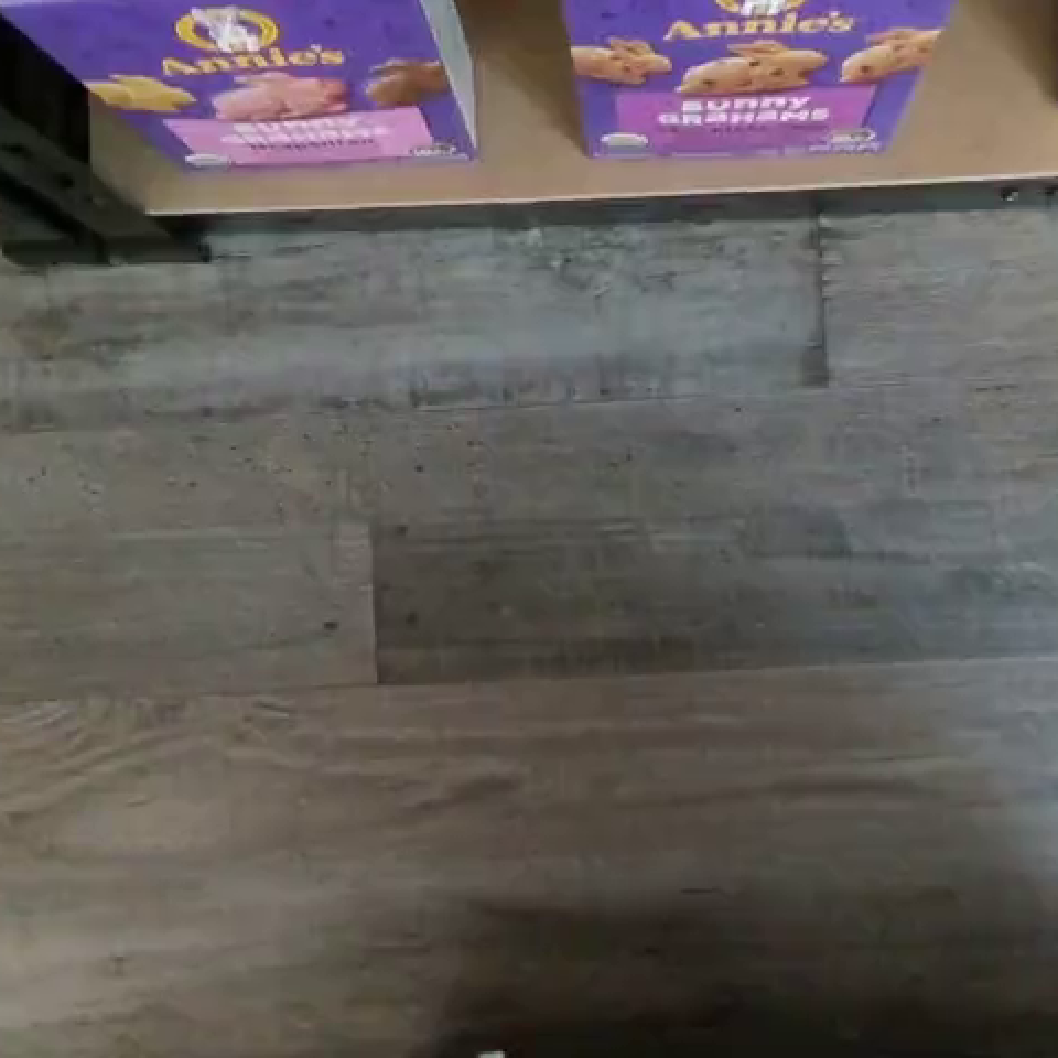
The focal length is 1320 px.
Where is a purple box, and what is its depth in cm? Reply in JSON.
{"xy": [682, 78], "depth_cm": 52.3}
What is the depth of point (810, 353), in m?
0.685
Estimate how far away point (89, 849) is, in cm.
69.3
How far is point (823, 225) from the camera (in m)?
0.689
